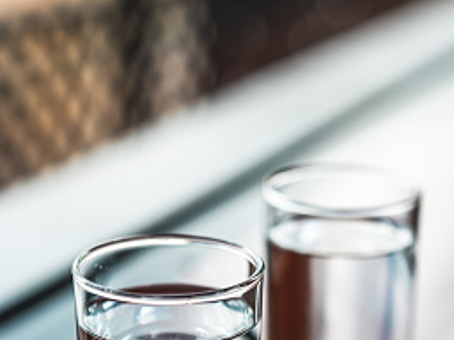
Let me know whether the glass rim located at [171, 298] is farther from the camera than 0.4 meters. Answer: Yes
